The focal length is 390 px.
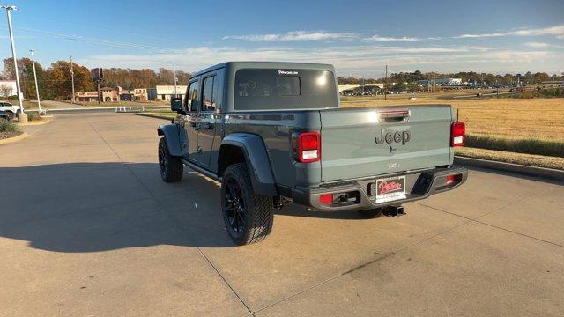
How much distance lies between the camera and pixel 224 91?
482cm

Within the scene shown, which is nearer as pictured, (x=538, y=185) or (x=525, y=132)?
(x=538, y=185)

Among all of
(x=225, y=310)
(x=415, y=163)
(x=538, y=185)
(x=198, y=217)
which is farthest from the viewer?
(x=538, y=185)

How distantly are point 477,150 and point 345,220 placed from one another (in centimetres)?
621

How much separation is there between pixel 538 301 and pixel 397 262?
113cm

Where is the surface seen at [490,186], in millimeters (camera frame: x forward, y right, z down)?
(6504, 3441, 458)

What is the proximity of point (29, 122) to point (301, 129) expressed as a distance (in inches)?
1228

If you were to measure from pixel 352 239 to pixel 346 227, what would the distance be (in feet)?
1.22

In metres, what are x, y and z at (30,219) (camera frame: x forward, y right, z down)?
(5.27, -3.36, 0.82)

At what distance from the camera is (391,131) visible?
3.70 meters

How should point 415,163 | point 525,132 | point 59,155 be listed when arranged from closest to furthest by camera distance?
point 415,163 < point 59,155 < point 525,132

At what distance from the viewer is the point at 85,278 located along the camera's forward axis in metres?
3.54

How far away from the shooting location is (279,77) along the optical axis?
17.0ft

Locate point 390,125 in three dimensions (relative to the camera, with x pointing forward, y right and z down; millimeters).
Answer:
(3678, 1016, -309)

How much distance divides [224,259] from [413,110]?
2.35 metres

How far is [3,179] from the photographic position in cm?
805

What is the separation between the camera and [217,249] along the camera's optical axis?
4.15 m

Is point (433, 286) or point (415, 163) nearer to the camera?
point (433, 286)

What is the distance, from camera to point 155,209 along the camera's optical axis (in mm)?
5629

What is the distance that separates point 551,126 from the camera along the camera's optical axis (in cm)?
1684

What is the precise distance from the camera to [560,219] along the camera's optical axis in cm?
478

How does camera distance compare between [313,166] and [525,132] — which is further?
[525,132]

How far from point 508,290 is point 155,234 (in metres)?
3.59
